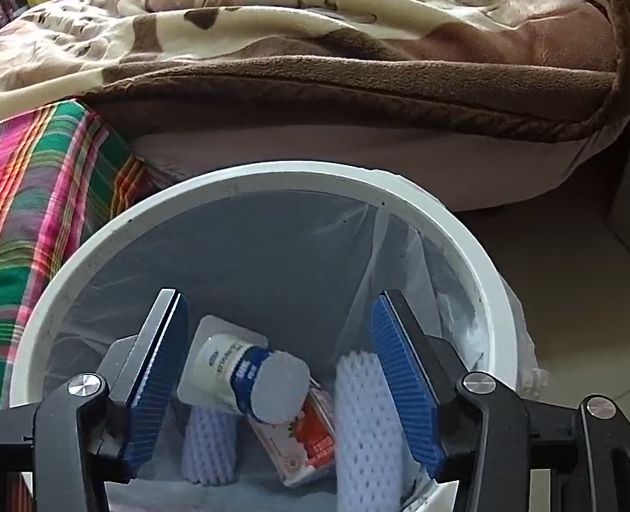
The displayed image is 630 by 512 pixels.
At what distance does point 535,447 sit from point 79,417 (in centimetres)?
8.7

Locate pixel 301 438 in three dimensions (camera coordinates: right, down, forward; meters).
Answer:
(-0.007, 0.122, 0.272)

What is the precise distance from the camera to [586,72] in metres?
0.47

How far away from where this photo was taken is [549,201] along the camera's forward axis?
909 mm

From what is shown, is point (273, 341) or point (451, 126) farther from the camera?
point (451, 126)

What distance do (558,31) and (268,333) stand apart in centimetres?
58.9

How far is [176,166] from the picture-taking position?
501 millimetres

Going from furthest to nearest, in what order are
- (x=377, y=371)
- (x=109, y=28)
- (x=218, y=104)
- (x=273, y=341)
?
(x=109, y=28), (x=218, y=104), (x=273, y=341), (x=377, y=371)

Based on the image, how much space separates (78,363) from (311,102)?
371 mm

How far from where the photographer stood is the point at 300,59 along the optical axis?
470 mm

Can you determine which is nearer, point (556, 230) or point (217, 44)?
point (217, 44)

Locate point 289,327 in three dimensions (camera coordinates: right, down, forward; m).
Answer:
(-0.017, 0.051, 0.308)

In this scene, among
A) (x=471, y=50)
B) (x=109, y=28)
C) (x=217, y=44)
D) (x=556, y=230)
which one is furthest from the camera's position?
(x=556, y=230)

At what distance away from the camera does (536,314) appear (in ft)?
2.40

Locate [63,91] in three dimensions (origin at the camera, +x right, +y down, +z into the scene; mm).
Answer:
(-379, -240, 544)

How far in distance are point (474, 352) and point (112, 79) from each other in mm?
585

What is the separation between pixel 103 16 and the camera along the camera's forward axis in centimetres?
89.8

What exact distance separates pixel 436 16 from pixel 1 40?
124.0cm

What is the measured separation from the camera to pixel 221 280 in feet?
0.96

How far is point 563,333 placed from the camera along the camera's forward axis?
69.5 centimetres

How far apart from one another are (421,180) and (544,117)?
0.618 ft

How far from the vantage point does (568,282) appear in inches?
29.93

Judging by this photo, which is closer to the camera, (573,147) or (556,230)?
(573,147)
